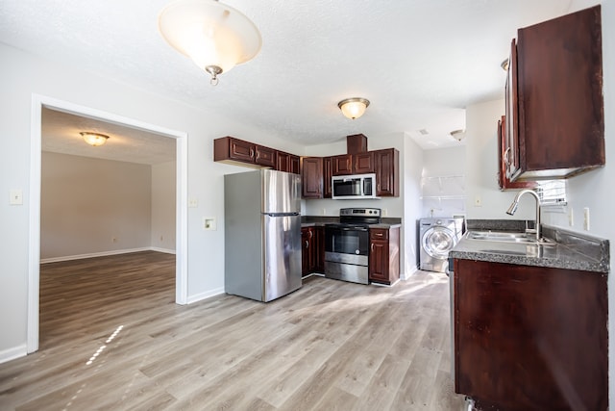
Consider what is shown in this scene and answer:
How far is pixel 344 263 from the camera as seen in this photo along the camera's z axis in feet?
14.0

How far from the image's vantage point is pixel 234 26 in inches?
53.5

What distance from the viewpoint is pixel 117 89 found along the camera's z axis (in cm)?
267

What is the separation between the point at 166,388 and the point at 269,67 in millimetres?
2564

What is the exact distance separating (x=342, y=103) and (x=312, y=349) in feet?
8.55

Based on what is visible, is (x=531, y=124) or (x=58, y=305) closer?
(x=531, y=124)

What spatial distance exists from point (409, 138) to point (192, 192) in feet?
11.9

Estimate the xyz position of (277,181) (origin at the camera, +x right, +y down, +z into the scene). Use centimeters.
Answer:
(-39, -31, 343)

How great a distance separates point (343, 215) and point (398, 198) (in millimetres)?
993

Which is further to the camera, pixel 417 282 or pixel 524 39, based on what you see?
pixel 417 282

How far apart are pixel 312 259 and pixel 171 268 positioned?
2.91 m

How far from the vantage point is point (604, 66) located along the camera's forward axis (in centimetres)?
116

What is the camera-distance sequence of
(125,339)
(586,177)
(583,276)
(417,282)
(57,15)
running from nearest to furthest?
1. (583,276)
2. (586,177)
3. (57,15)
4. (125,339)
5. (417,282)

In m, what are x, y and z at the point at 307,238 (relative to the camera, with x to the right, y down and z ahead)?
(0.01, 0.54, 4.42)

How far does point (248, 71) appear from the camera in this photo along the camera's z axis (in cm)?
247

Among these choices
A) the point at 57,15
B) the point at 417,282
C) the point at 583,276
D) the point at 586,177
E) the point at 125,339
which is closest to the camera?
the point at 583,276

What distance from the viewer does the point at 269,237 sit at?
330cm

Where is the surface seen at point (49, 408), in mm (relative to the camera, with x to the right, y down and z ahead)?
(-1484, 1166, 1538)

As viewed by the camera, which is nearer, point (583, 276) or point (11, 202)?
point (583, 276)

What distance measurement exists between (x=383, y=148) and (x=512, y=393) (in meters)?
3.77

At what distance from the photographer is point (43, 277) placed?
4516 millimetres

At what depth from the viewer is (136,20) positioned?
1799 mm

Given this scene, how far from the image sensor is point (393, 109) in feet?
11.2
